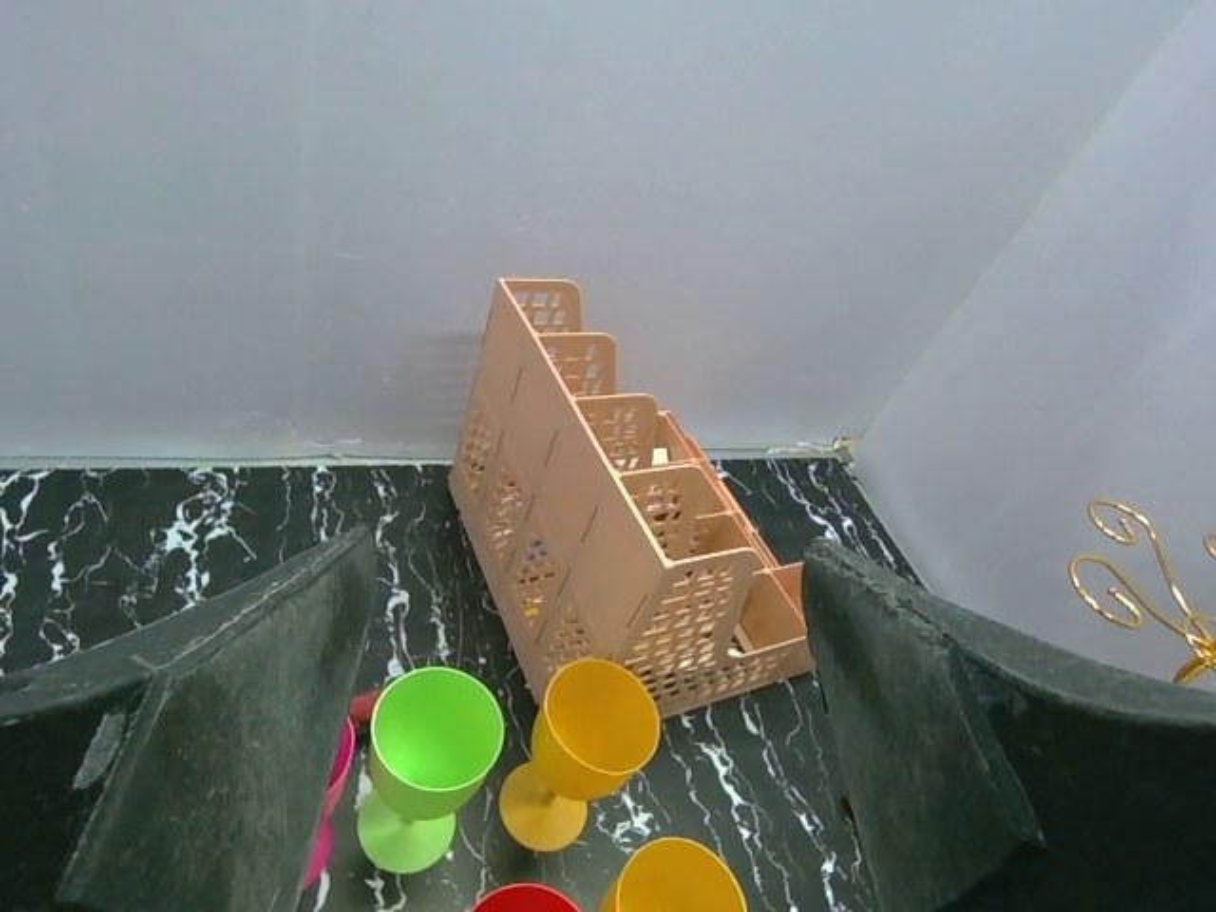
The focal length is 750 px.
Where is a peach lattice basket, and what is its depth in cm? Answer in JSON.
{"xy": [618, 551], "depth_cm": 52.3}
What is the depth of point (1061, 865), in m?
0.07
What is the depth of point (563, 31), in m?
0.60
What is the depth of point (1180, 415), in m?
0.72
